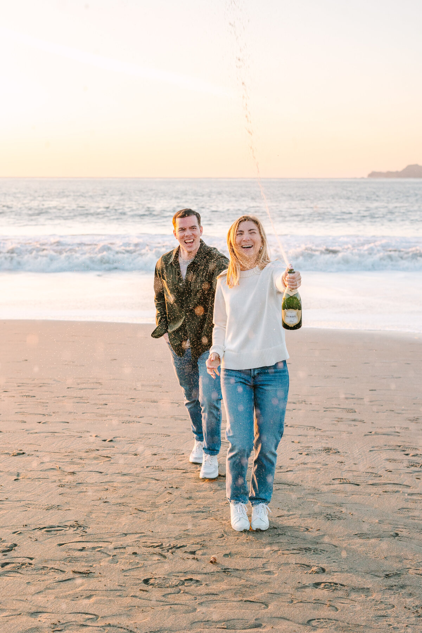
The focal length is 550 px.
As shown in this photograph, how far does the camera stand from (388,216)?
44781mm

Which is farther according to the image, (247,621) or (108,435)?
(108,435)

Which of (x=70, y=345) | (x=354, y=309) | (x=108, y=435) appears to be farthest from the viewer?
(x=354, y=309)

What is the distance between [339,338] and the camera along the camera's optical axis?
8.51 m

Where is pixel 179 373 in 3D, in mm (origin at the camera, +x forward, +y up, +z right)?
(4047, -415, -230)

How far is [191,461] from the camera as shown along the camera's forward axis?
429 centimetres

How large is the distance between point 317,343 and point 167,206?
46152 millimetres

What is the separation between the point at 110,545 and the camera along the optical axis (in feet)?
10.2

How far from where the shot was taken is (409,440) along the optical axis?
4.71m

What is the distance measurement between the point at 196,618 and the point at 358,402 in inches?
140

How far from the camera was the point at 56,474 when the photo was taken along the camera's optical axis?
4.02 m

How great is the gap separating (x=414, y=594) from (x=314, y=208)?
5138cm

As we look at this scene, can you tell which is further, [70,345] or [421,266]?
[421,266]

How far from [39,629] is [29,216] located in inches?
1694

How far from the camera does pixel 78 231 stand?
33656 mm

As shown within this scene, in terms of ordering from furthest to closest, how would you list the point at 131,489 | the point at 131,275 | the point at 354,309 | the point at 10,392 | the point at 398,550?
the point at 131,275
the point at 354,309
the point at 10,392
the point at 131,489
the point at 398,550

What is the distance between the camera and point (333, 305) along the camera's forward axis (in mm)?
11562

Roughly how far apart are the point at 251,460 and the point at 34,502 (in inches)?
64.6

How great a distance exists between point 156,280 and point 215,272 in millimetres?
576

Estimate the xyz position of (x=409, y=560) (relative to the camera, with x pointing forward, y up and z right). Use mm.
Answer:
(2977, -1312, 1068)

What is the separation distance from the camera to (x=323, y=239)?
81.6 feet

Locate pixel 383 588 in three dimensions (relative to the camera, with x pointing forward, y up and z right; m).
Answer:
(2.74, -1.34, 0.85)
